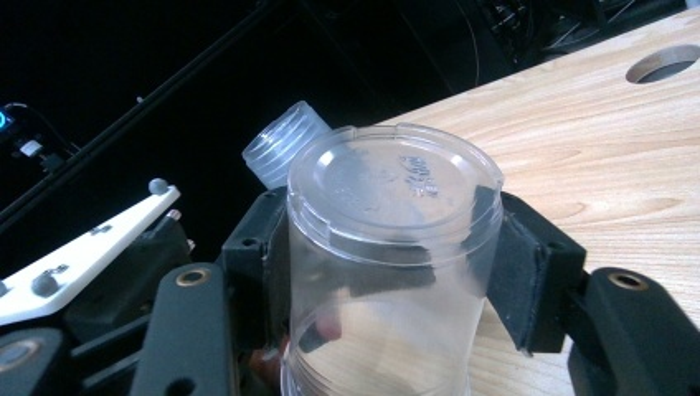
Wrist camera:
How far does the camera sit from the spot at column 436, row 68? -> It's 1.558 m away.
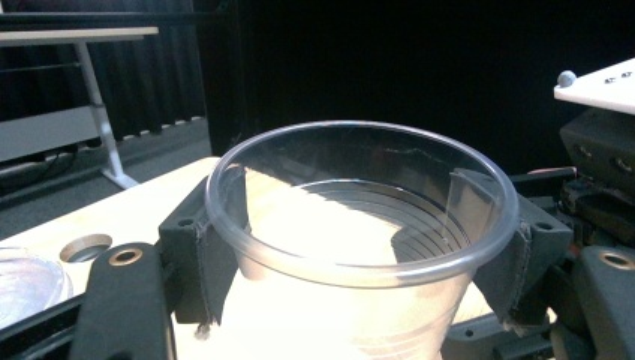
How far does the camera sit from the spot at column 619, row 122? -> It's 0.133 m away.
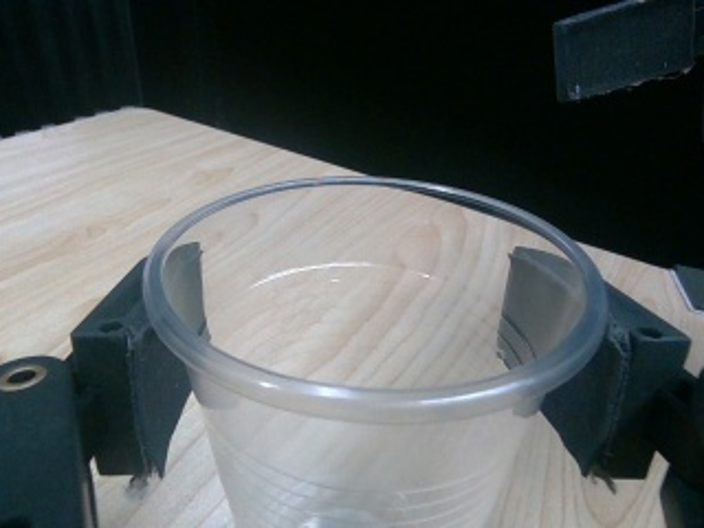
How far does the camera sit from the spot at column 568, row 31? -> It's 0.146 m away.
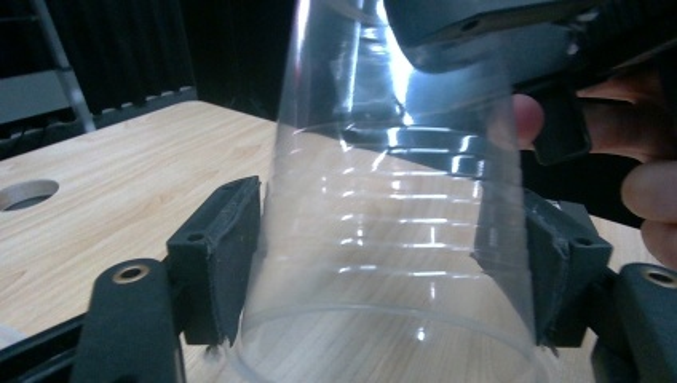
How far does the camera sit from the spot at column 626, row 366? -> It's 0.062 m away.
